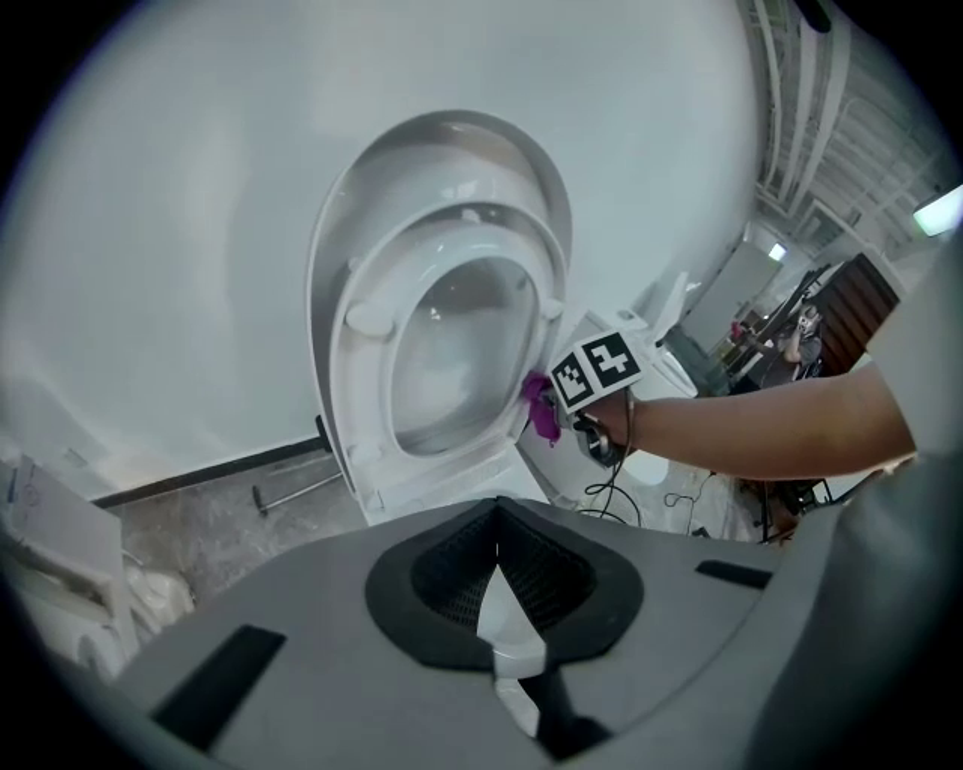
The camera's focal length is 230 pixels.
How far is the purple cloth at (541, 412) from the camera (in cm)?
41.2
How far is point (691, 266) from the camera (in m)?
1.70
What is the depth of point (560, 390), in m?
0.28
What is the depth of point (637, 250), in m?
1.00
